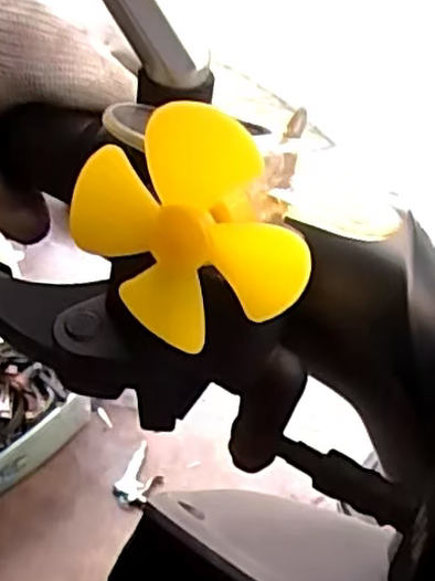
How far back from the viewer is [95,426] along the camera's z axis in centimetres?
161.9

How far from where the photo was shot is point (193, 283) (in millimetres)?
167

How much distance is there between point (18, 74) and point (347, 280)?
0.127m

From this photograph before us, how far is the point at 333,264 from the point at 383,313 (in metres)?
0.020

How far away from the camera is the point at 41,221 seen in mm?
293

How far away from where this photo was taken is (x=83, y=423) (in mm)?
1581

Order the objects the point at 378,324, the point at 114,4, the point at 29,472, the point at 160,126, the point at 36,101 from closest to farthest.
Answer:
1. the point at 160,126
2. the point at 114,4
3. the point at 378,324
4. the point at 36,101
5. the point at 29,472

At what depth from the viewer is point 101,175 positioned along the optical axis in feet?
0.553

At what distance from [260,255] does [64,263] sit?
1818mm

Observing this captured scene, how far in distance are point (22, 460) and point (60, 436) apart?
0.293 feet

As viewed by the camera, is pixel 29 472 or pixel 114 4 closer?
pixel 114 4

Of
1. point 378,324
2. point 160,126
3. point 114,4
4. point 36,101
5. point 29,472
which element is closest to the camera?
point 160,126

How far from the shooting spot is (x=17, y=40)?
0.249 m

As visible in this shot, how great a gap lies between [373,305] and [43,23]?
0.456 ft

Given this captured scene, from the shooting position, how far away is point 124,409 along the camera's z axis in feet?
5.315

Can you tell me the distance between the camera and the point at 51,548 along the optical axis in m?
1.441

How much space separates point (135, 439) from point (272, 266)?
4.861 feet

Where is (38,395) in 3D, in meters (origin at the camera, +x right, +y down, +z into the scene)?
(-0.345, 0.202, 1.475)

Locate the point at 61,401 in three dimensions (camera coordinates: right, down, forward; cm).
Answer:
(-30.2, 21.4, 148.2)

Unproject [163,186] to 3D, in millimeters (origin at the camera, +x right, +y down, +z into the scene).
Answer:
(-11, -22, 162)

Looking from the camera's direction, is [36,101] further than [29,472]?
No

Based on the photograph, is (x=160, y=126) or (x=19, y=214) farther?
(x=19, y=214)

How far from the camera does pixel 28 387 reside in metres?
1.473
